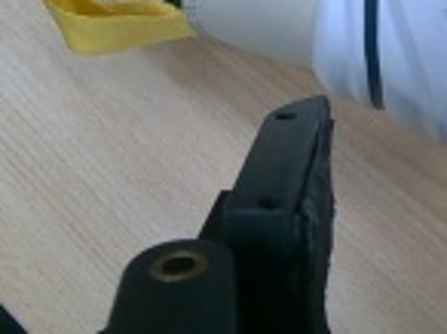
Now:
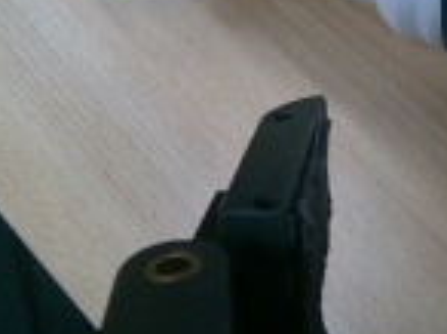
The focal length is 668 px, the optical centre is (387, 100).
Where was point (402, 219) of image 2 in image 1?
[347, 255]
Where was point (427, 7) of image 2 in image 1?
[355, 73]
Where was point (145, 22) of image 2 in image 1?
[105, 84]
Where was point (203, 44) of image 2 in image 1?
[160, 103]
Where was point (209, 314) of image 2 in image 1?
on the gripper
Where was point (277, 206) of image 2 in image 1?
on the gripper
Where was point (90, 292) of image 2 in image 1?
out of view
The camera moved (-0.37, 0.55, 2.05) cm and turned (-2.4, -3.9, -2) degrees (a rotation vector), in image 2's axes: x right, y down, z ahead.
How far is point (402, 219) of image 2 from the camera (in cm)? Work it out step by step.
Match in image 1: (347, 255)
Lens distortion: small
Corrected for the turn = (347, 255) rotated by (2.4, 3.9, 2) degrees = (388, 225)
Disparity in x = 388 − 402 = -14 px
Pixels from centre = 388 − 387 = 1 px
Depth = (focal length × move right − pixels from centre × move ahead) / disparity = (668 × (-0.37) − 1 × 2.05) / (-14) = (-247.16 − 2.05) / (-14) = -249.21 / (-14) = 17.8 cm
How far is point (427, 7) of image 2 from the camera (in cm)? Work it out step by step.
Match in image 1: (355, 73)
Lens distortion: small
Corrected for the turn = (355, 73) rotated by (2.4, 3.9, 2) degrees = (402, 45)
Disparity in y = 45 − 7 = 38 px
Pixels from centre = 45 − 100 = -55 px
Depth = (focal length × move down − pixels from centre × move ahead) / disparity = (668 × 0.55 − (-55) × 2.05) / 38 = (367.4 − (-112.75)) / 38 = 480.15 / 38 = 12.6 cm
